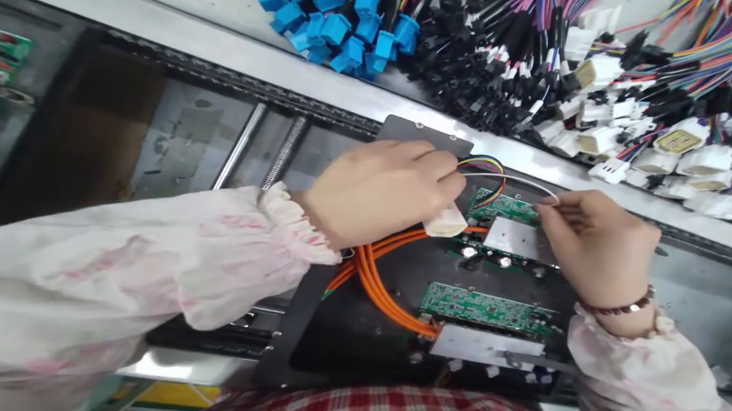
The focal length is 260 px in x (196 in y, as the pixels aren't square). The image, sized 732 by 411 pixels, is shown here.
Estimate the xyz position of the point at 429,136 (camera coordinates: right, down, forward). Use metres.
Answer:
(0.051, -0.072, 0.201)

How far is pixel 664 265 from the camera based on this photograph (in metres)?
0.336

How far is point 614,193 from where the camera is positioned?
0.236 metres

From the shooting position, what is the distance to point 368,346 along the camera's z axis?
23.2 centimetres

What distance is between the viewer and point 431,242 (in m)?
0.241

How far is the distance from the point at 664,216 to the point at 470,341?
293 mm

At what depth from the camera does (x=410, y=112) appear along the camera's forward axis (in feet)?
0.808

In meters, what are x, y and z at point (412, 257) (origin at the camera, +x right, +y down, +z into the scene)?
(0.045, 0.067, 0.243)

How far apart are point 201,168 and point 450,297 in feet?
1.154

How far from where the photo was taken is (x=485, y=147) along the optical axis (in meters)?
0.248

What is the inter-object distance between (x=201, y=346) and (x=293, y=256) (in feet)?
0.635

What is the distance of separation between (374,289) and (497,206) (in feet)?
0.523

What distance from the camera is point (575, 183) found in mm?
237

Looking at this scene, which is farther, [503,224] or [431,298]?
[431,298]

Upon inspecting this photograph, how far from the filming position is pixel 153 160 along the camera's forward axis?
1.220 feet

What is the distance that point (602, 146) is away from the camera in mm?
196

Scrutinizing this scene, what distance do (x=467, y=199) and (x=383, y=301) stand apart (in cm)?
14.9

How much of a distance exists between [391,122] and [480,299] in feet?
0.777

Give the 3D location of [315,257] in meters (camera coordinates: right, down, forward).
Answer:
(-0.028, 0.040, 0.157)
